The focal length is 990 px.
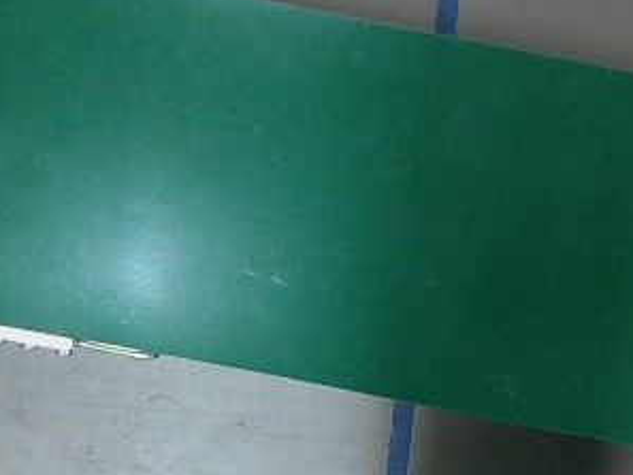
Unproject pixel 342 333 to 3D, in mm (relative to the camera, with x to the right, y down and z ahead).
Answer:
(11, 40, 408)

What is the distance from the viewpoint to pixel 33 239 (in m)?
0.41

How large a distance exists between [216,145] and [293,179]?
0.112ft

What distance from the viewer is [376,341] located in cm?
40.7

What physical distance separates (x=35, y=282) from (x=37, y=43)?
0.319 feet

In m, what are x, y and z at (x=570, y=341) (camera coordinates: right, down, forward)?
(0.105, 0.043, 0.402)

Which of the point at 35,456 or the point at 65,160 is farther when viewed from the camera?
the point at 35,456

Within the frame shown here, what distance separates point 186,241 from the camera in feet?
1.35

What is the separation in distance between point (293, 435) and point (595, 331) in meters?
0.16

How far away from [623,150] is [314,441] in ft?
0.66

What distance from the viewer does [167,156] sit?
0.41 metres

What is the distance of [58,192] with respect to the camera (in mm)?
414

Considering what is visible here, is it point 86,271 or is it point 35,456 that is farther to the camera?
point 35,456

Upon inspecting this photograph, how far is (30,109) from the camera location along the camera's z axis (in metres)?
0.41

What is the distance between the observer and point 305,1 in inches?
18.55

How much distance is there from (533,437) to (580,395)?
0.08 metres

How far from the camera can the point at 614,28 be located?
0.46 metres

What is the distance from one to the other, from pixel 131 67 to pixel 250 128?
54 millimetres

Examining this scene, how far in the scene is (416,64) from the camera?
404mm

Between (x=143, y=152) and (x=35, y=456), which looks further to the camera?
(x=35, y=456)

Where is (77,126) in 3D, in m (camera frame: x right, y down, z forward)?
(-0.097, -0.045, 0.412)
